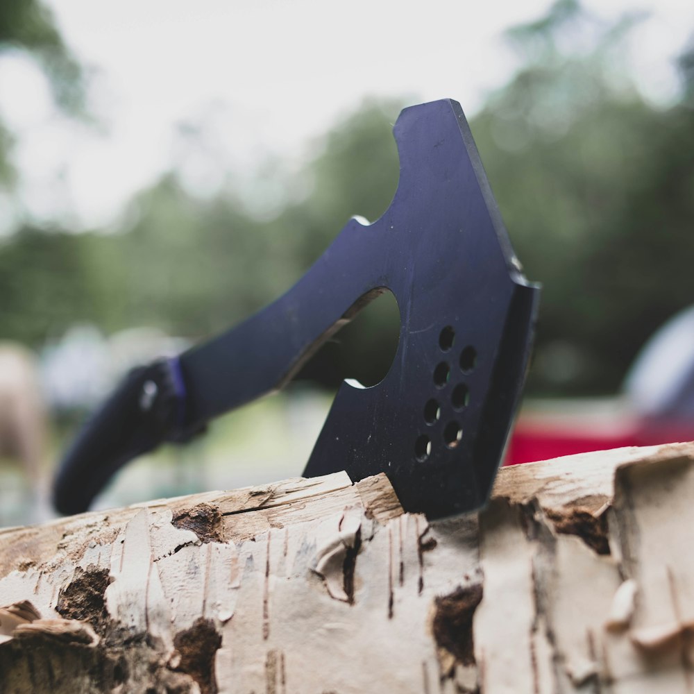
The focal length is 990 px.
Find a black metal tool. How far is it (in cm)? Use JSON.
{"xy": [425, 370], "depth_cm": 42.5}
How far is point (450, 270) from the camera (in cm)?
41.8
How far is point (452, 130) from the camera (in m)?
0.428
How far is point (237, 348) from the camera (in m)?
0.568
